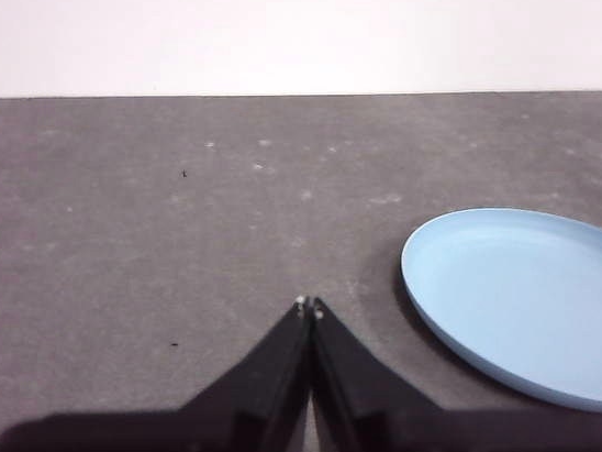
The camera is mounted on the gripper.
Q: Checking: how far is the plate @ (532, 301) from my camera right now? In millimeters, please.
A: 348 mm
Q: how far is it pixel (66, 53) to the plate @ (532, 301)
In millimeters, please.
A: 660 mm
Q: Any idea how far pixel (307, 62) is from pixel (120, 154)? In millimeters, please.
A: 343 mm
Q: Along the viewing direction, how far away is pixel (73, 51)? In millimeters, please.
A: 691 mm
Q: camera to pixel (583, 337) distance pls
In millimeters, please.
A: 318 mm
